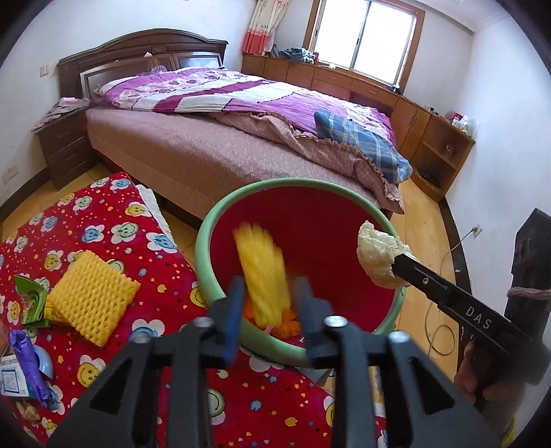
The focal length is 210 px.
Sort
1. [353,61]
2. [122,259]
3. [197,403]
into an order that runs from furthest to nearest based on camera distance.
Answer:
1. [353,61]
2. [122,259]
3. [197,403]

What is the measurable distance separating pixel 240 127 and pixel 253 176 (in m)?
0.290

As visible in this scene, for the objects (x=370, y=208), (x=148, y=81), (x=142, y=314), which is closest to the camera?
(x=142, y=314)

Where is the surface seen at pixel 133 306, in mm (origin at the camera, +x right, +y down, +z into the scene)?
(-128, 73, 155)

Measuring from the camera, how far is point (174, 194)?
791mm

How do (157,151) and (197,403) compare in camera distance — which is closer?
(197,403)

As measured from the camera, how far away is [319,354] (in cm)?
6.4

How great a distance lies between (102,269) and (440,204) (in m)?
2.399

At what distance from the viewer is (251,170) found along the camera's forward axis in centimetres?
58.5

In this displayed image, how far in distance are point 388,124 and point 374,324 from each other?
156.6cm

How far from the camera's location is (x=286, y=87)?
1557 millimetres

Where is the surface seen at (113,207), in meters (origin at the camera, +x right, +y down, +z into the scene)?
(-0.222, -0.028, 0.234)

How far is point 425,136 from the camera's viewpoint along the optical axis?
1.743m

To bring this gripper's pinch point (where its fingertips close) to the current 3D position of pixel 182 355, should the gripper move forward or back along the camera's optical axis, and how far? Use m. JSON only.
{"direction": "back", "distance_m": 0.074}

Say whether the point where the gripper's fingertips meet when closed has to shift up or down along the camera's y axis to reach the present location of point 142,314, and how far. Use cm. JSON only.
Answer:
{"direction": "down", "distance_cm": 4.3}

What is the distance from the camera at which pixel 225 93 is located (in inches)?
42.08

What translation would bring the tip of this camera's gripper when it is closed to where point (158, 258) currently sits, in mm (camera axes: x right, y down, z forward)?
(-118, -3, 65)

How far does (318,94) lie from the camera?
159.9 cm

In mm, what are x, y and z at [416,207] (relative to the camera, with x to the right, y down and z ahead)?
(1243, -179, 1520)

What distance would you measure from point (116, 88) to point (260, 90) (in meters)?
1.058

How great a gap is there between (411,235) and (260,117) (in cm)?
121.0

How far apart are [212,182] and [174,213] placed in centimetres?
38.6

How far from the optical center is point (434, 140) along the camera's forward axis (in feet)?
5.590

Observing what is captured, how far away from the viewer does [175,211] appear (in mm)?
896

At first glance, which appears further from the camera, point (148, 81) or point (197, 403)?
point (148, 81)

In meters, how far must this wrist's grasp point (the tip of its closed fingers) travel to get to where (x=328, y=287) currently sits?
0.276

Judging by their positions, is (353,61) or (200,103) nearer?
(200,103)
